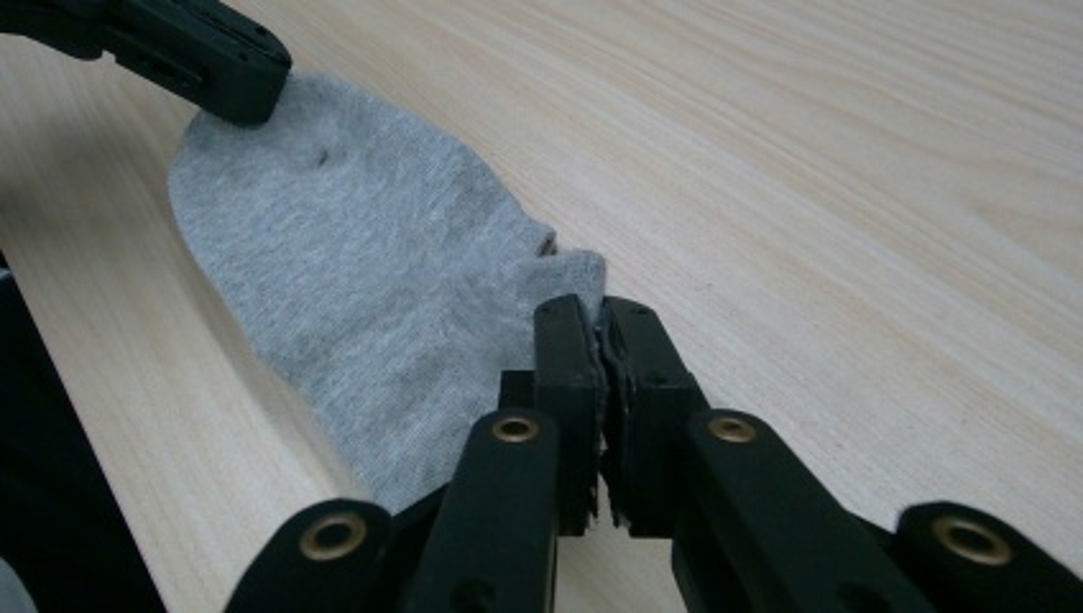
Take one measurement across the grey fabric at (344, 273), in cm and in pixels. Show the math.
Physical span ≈ 8.2 cm
Opposite edges: (267, 359), (460, 145)
Span in the image = √((460 − 267)² + (359 − 145)²) = 288 px
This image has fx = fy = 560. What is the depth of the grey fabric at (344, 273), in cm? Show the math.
Distance from the camera = focal length × physical span ÷ span in the image = 560 × 8.2 ÷ 288 = 15.9 cm
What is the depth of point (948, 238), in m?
0.17
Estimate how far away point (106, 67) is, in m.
0.25
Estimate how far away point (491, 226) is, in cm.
16.7
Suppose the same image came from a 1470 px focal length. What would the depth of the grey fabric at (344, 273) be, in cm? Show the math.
Distance from the camera = focal length × physical span ÷ span in the image = 1470 × 8.2 ÷ 288 = 41.9 cm
